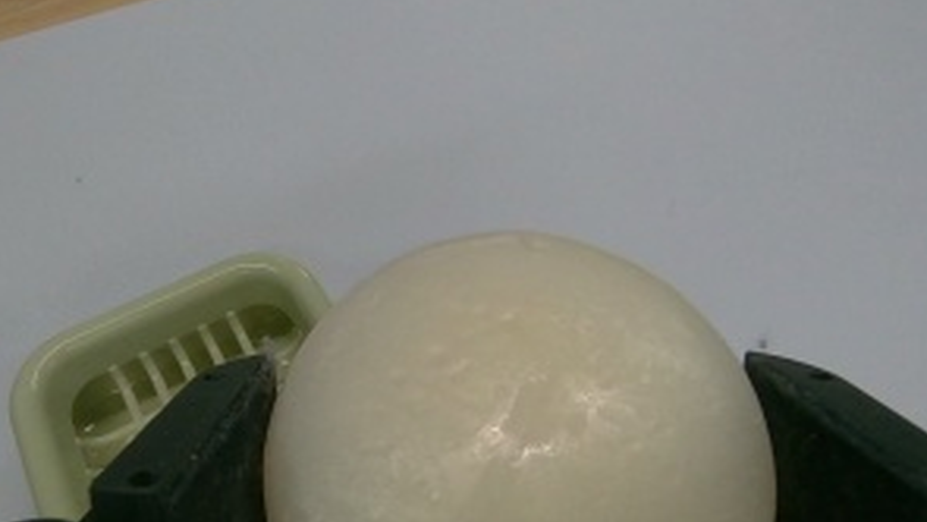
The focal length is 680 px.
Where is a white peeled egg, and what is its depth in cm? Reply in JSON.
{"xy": [523, 463], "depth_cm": 7.3}
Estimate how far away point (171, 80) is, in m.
0.27
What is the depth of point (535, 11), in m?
0.29
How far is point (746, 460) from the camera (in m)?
0.08
